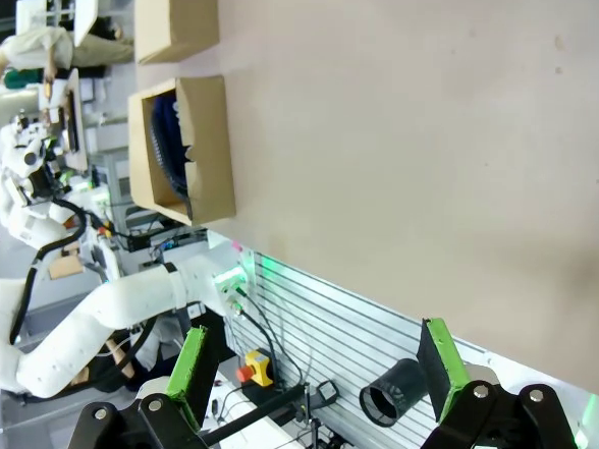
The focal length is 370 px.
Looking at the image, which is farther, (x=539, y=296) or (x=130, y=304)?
(x=130, y=304)

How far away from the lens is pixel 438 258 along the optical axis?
0.355 metres

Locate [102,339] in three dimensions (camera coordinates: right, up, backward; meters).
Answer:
(-0.444, -0.256, -0.724)

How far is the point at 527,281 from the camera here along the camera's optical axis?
0.930 feet

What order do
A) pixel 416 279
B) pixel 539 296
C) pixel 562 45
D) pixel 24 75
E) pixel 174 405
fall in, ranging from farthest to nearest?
pixel 24 75 → pixel 416 279 → pixel 539 296 → pixel 562 45 → pixel 174 405

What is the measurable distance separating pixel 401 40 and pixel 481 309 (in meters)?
0.274

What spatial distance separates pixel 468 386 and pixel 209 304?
90.3 centimetres

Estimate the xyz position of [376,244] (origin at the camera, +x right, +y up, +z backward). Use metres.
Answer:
(0.088, -0.023, -0.415)

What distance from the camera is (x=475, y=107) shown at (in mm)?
288

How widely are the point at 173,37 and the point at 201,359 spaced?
21.37 inches

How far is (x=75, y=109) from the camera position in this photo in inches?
78.47

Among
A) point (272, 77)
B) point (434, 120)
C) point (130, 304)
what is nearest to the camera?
point (434, 120)

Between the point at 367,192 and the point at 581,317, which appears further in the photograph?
the point at 367,192

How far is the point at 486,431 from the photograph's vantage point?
0.275 ft

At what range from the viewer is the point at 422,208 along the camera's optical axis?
1.171 ft

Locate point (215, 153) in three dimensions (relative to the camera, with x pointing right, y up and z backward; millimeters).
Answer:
(-137, 117, -589)

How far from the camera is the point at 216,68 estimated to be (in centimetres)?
58.8

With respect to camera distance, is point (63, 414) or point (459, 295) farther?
point (63, 414)

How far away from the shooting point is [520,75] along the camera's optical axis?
0.815 feet

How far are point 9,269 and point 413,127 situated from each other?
19.106ft

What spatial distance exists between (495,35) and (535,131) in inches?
3.47

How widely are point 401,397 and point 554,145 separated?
1.487 ft

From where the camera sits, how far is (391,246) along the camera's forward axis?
0.399 metres
